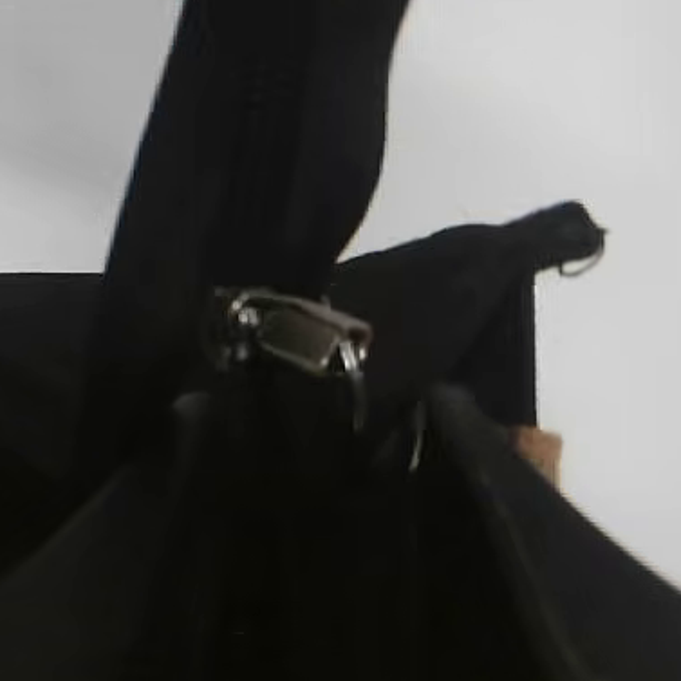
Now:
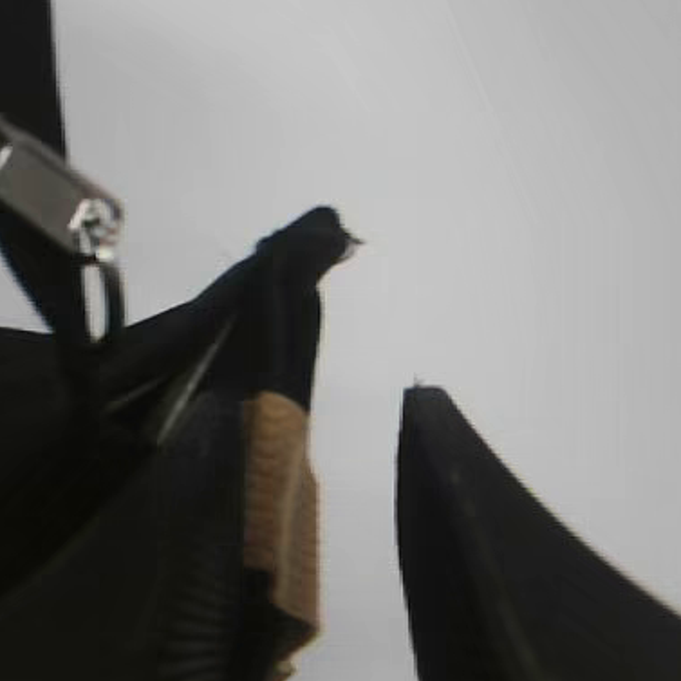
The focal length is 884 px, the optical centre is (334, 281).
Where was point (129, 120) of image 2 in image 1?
[395, 67]
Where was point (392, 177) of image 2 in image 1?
[642, 160]
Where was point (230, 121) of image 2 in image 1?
[489, 81]
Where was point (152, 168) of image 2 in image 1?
[410, 118]
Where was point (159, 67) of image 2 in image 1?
[430, 19]
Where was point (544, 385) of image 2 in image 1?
out of view
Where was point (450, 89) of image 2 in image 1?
out of view
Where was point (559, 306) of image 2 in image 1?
out of view
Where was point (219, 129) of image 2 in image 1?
[478, 87]
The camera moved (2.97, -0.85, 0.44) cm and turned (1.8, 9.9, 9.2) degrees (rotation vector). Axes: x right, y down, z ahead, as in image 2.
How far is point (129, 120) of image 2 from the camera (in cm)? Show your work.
Same point in image 1: (395, 67)
Lens distortion: small
Corrected for the turn = (395, 67) rotated by (-1.8, -9.9, -9.2) degrees = (210, 100)
Parallax in x = 210 - 129 = 81 px
Pixels from centre = 210 - 334 = -124 px
Depth = (focal length * move right - pixels from centre * move ahead) / parallax = (884 * 2.97 - (-124) * 0.44) / 81 = (2625.48 - (-54.56)) / 81 = 2680.04 / 81 = 33.1 cm
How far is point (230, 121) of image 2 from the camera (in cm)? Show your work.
Same point in image 1: (489, 81)
Lens distortion: small
Corrected for the turn = (489, 81) rotated by (-1.8, -9.9, -9.2) degrees = (304, 103)
Parallax in x = 304 - 230 = 74 px
Pixels from centre = 304 - 334 = -30 px
Depth = (focal length * move right - pixels from centre * move ahead) / parallax = (884 * 2.97 - (-30) * 0.44) / 74 = (2625.48 - (-13.2)) / 74 = 2638.68 / 74 = 35.7 cm
